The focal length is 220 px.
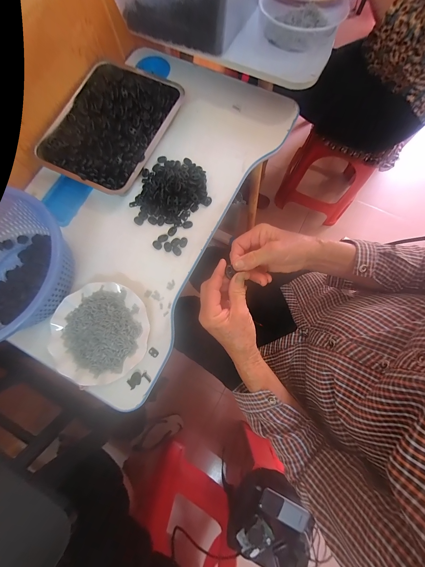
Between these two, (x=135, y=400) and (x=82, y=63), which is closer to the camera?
(x=135, y=400)

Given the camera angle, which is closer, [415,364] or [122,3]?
[415,364]

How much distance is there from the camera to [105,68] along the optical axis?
51.2 cm

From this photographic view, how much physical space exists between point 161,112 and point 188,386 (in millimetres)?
1034

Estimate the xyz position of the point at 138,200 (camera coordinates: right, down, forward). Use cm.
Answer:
(-16.5, -18.6, 48.4)

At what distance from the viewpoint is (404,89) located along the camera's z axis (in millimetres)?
535

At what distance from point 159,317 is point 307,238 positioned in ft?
0.989

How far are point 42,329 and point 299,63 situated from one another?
0.775m

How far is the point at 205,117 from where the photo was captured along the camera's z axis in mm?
528

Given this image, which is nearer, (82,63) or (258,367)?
(258,367)

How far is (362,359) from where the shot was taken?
0.284 metres

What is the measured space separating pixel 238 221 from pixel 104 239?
2.655ft

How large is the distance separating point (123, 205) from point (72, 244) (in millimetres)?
140

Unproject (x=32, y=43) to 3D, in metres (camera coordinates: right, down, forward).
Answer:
(-0.351, -0.467, 0.423)

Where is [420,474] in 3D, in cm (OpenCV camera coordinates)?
(16.1, 14.8, 16.8)

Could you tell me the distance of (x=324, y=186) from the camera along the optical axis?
1255mm

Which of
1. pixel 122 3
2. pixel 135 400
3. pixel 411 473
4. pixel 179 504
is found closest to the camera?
pixel 411 473

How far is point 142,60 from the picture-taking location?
0.567 metres

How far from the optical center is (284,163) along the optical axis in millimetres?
1216

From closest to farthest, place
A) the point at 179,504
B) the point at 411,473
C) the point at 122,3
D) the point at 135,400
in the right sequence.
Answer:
the point at 411,473 → the point at 135,400 → the point at 122,3 → the point at 179,504

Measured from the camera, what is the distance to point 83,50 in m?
0.478

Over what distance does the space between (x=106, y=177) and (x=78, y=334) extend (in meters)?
0.321

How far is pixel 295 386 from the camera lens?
0.395 m
